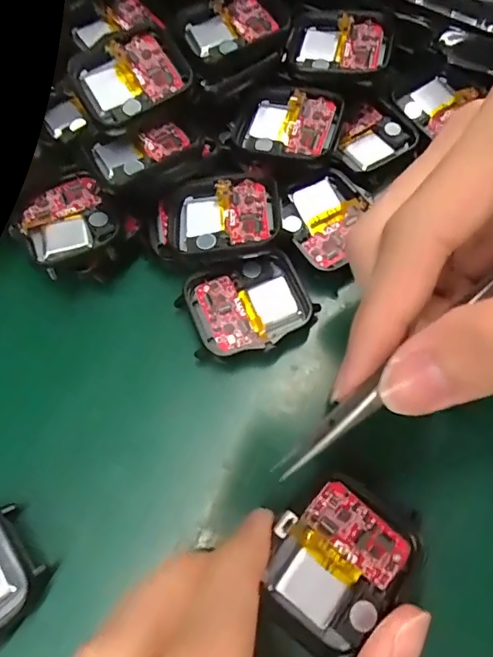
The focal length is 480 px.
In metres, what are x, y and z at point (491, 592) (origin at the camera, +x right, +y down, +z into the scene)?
(0.083, 0.090, 0.164)

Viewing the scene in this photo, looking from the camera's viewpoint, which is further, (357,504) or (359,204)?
(359,204)

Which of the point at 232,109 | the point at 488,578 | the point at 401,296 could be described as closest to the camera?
the point at 401,296

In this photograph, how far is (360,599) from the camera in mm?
132

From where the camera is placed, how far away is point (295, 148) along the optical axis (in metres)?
0.198

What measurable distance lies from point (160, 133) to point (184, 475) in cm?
13.7

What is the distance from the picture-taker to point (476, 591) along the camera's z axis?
165mm

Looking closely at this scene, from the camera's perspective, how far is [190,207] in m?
0.191

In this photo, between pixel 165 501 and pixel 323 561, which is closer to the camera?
pixel 323 561

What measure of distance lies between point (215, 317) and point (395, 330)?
7.2 centimetres

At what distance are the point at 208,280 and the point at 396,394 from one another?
0.090 meters

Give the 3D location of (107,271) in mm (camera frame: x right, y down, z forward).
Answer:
(-54, -22, 187)

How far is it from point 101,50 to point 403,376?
17.0 centimetres

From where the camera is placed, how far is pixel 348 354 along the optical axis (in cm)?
13.5

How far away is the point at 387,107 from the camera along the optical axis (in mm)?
213

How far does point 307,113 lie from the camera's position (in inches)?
7.93

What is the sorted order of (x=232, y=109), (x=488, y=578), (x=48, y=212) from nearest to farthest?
1. (x=488, y=578)
2. (x=48, y=212)
3. (x=232, y=109)

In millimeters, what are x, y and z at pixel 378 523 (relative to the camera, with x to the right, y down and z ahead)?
(38, 55, 138)

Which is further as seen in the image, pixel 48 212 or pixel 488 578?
pixel 48 212

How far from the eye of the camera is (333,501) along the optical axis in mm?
138

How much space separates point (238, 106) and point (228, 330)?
105mm

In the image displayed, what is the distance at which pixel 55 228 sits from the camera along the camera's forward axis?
18.6 cm
